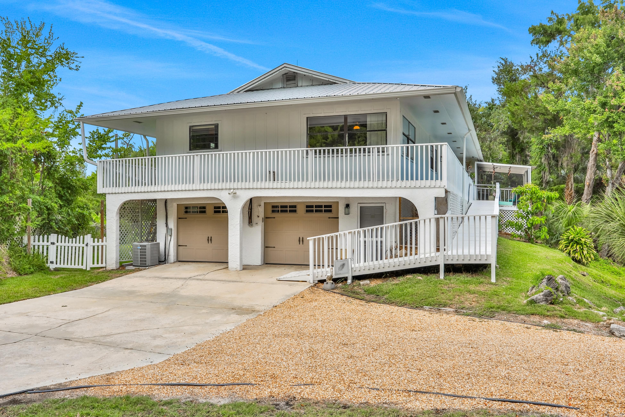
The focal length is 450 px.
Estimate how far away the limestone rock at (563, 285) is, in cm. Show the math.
Edges: (561, 275), (566, 295)
Real size: about 40.7 cm
Size in pixels = sqrt((566 - 561)^2 + (295 - 275)^2) = 21 px
Depth = focal length * real size / size in pixels = 450 * 40.7 / 21 = 872.1 cm
